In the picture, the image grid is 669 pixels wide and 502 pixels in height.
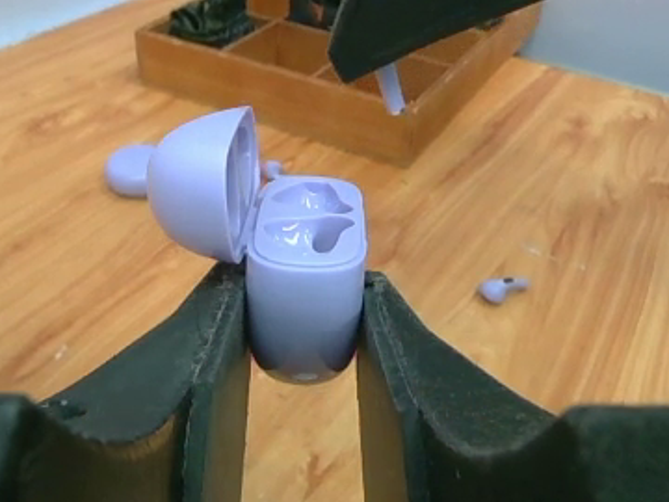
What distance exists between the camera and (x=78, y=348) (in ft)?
1.252

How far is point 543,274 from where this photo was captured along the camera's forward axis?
1.479ft

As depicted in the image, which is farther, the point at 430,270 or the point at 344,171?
the point at 344,171

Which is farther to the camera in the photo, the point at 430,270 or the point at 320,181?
the point at 430,270

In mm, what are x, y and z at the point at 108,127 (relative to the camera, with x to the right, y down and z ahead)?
(-179, -98, 564)

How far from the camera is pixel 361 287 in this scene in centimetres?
12.2

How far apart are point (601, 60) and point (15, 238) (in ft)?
2.012

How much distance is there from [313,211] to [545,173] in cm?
44.3

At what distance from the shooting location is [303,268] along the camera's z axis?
115 millimetres

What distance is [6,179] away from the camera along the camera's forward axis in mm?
502

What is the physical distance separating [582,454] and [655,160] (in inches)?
23.09

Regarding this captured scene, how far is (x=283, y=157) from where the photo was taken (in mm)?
544

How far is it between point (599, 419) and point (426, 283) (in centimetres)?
40.5

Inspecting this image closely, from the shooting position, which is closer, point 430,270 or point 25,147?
point 430,270

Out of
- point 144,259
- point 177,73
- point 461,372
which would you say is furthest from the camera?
point 177,73

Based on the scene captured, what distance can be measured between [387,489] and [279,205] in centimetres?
6.1

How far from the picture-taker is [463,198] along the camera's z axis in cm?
51.2

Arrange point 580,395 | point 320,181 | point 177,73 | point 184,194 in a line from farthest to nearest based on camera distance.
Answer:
point 177,73 → point 580,395 → point 320,181 → point 184,194

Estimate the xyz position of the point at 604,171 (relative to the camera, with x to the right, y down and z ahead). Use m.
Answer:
(0.203, -0.060, 0.550)

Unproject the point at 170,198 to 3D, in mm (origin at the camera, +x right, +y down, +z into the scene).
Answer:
(-27, -9, 120)

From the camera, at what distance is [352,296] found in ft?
0.392

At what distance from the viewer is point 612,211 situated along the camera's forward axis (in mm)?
509

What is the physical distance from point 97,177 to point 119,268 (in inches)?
4.19
